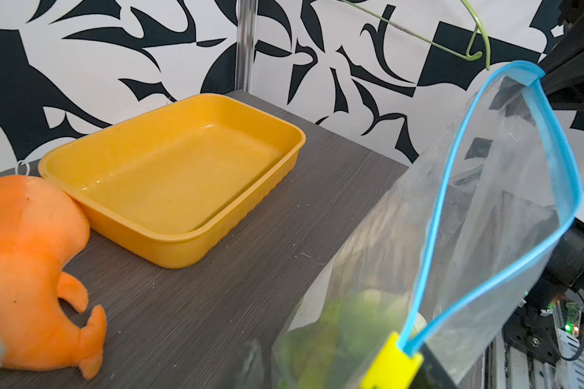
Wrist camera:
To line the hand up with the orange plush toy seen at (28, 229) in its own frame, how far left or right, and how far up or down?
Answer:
left: 28.9 cm, then down: 9.3 cm
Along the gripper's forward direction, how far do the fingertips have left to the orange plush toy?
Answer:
19.1 cm
